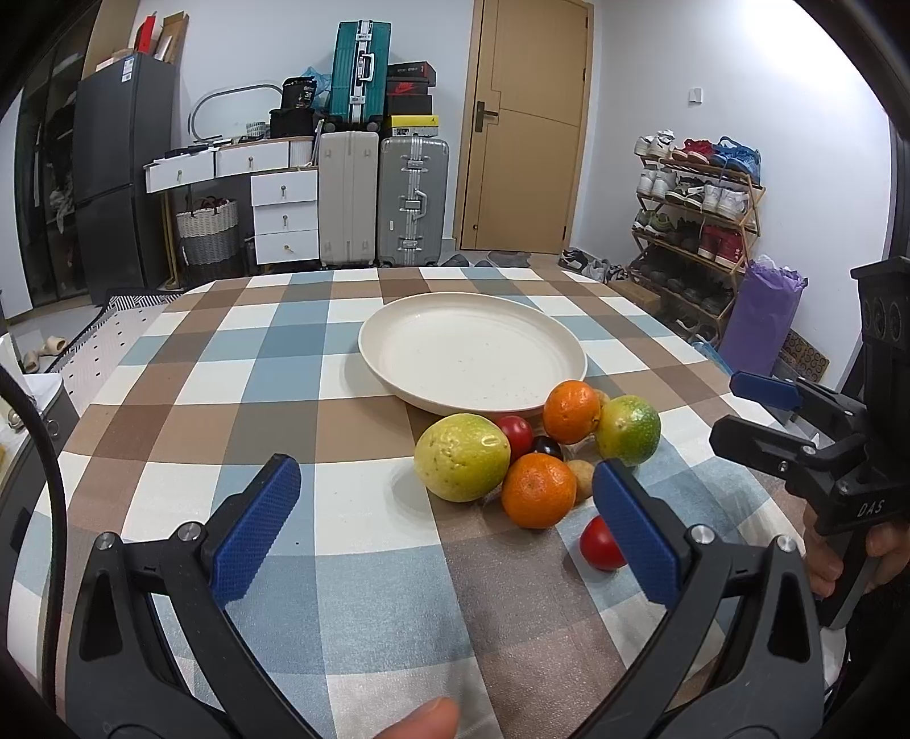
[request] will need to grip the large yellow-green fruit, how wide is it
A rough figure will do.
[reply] Around 56 mm across.
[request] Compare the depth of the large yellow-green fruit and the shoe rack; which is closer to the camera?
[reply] Pretty sure it's the large yellow-green fruit.
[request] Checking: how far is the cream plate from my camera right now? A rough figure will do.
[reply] The depth is 378 mm.
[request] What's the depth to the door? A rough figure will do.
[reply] Roughly 2579 mm from the viewpoint.
